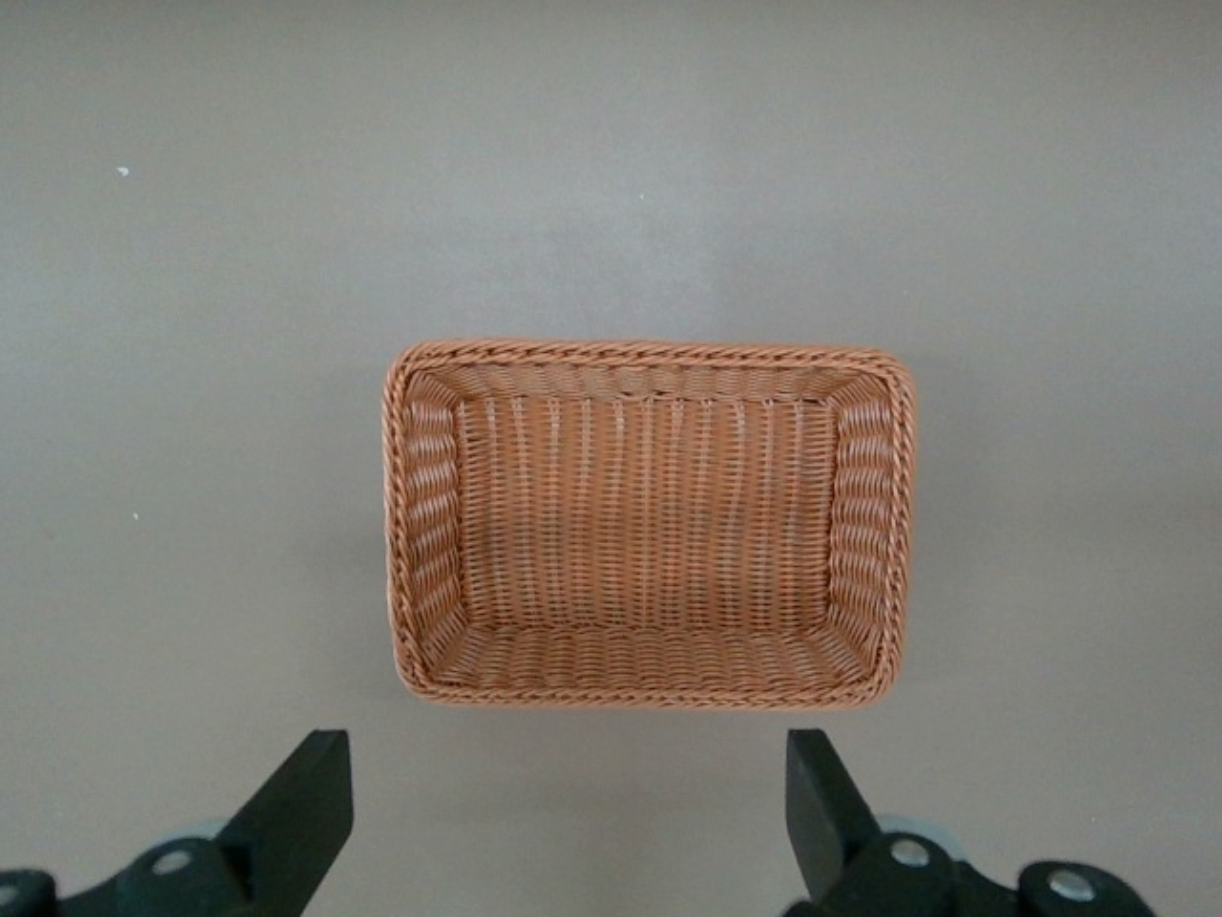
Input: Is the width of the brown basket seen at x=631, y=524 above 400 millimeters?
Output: No
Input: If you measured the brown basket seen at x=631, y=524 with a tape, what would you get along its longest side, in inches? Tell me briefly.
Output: At full length, the brown basket seen at x=631, y=524 measures close to 13.5 inches.
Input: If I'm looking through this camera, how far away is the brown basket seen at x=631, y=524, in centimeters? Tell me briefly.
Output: The estimated depth of the brown basket seen at x=631, y=524 from the camera is 54.3 centimeters.
